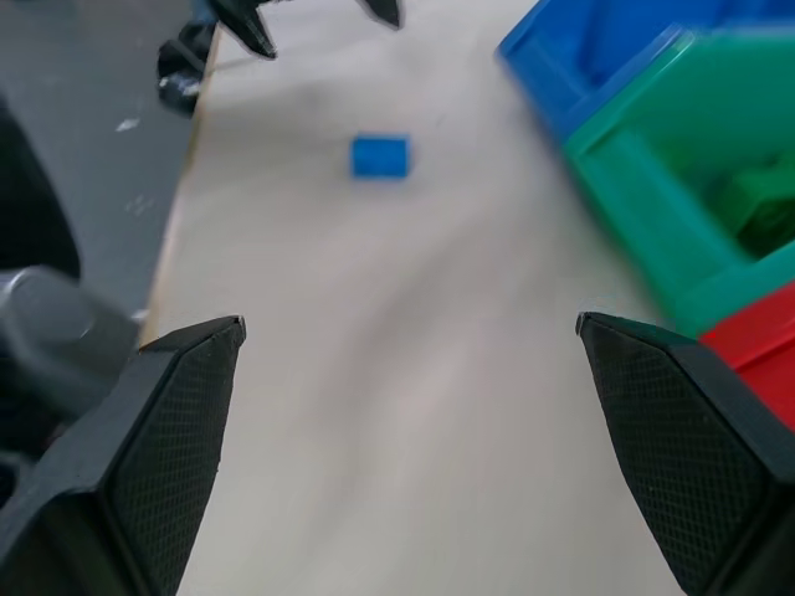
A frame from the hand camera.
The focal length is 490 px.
object width the blue block at (379, 155): 0.031 meters
depth at the blue block at (379, 155): 0.258 meters
